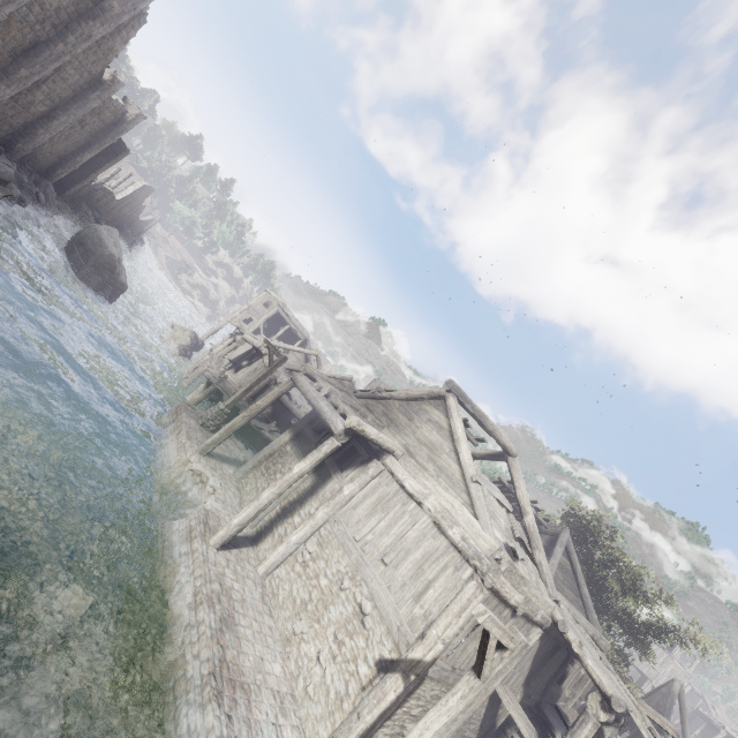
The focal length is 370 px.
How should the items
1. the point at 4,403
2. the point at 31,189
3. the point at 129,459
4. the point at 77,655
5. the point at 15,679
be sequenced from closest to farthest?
the point at 15,679 → the point at 77,655 → the point at 4,403 → the point at 129,459 → the point at 31,189

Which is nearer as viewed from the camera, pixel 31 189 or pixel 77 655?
pixel 77 655

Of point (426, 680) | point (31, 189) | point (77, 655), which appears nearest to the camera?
point (77, 655)

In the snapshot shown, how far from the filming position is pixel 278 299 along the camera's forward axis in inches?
1630

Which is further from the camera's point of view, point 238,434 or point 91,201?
point 91,201

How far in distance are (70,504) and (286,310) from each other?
3410 centimetres

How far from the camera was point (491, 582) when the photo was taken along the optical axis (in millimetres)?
8680

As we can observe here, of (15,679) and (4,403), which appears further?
(4,403)

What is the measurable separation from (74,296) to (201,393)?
8723 millimetres

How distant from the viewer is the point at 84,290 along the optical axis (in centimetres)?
2316

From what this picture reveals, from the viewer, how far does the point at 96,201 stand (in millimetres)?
38750

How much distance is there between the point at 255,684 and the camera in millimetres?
8031

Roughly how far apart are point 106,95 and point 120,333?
55.1 ft

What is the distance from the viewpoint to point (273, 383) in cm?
2402

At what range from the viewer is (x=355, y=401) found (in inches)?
598

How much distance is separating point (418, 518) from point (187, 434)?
965 centimetres

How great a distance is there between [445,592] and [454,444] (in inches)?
157

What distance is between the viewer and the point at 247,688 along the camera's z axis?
7.73m

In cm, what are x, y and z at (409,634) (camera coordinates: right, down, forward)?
(94, 611, 848)

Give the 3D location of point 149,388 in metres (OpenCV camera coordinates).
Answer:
(-11.61, 1.01, 19.50)

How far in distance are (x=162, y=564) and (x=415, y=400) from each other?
29.6ft

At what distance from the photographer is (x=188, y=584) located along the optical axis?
29.3ft

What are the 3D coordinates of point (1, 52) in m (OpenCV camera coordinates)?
(-18.06, -15.56, 18.14)
